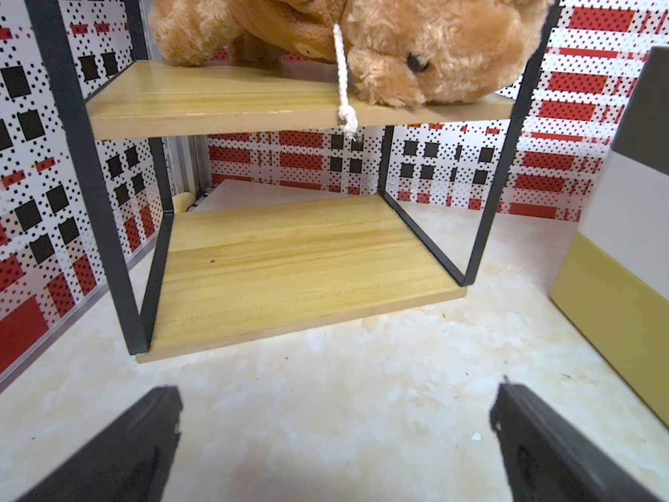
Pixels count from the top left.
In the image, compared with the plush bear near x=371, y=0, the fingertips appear lower.
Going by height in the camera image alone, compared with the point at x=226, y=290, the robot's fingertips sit lower.
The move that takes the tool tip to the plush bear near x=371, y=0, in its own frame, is 0.8in to the right, 3.9in up and 6.4in forward.
